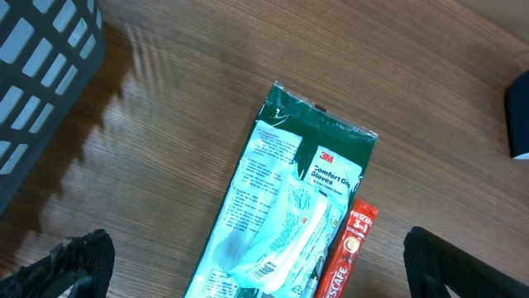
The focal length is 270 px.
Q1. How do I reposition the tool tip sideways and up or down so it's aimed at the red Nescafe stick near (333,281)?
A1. Approximately 73 millimetres right and 179 millimetres down.

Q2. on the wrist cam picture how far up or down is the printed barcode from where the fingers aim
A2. 130 millimetres down relative to the gripper axis.

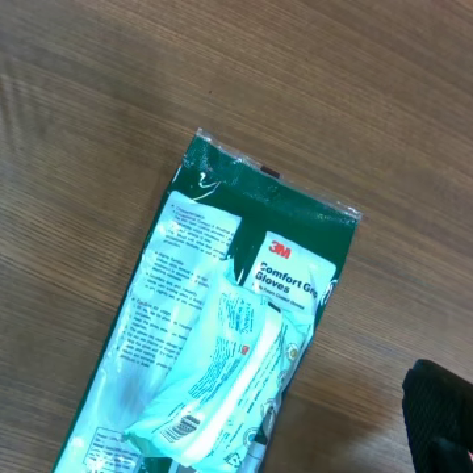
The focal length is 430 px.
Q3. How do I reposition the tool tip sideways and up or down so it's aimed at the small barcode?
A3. Approximately 3 millimetres right and 129 millimetres down.

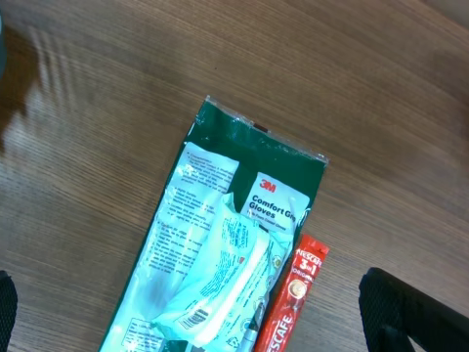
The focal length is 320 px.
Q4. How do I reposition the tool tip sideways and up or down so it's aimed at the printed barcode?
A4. Approximately 3 millimetres right and 130 millimetres down.

